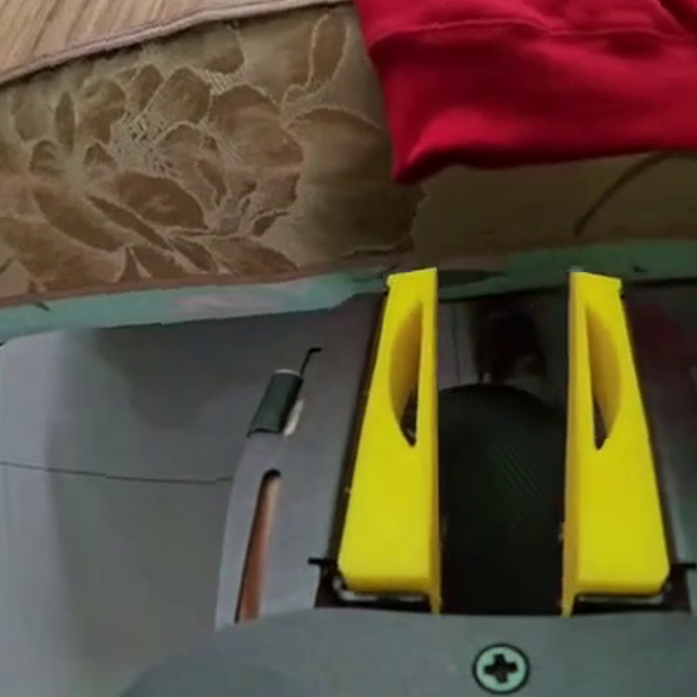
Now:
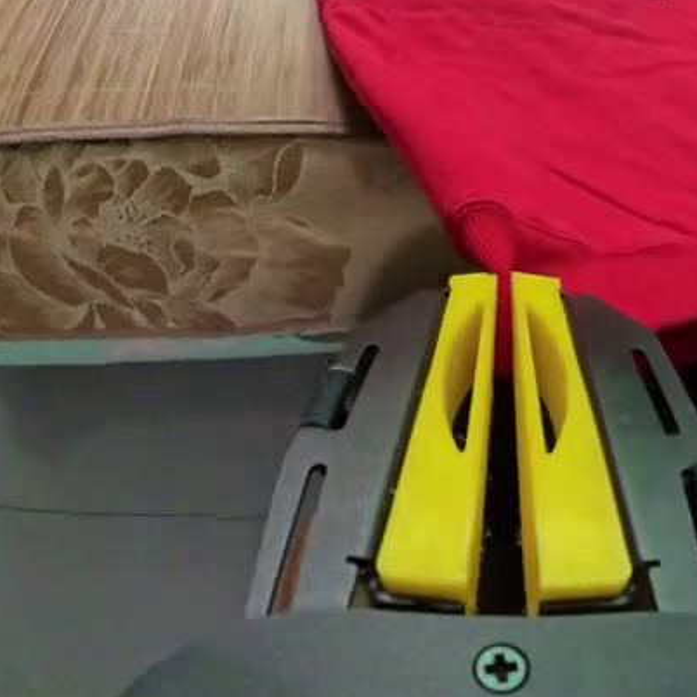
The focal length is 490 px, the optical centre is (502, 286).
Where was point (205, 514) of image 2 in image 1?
hidden
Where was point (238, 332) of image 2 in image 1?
[305, 273]
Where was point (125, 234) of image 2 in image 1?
[141, 157]
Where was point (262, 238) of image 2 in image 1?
[304, 142]
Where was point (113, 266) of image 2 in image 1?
[138, 198]
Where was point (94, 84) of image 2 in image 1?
out of view
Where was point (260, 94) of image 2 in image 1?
out of view
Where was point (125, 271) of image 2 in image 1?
[153, 203]
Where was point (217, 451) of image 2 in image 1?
hidden
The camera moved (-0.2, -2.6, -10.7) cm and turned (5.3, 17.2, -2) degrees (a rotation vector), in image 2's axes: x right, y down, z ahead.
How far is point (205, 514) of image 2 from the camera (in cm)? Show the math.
Same point in image 1: hidden, so can't triangulate
Depth: about 58.8 cm
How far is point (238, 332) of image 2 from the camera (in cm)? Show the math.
Same point in image 1: (305, 273)
Lens distortion: too large to triangulate
Depth: about 35.2 cm
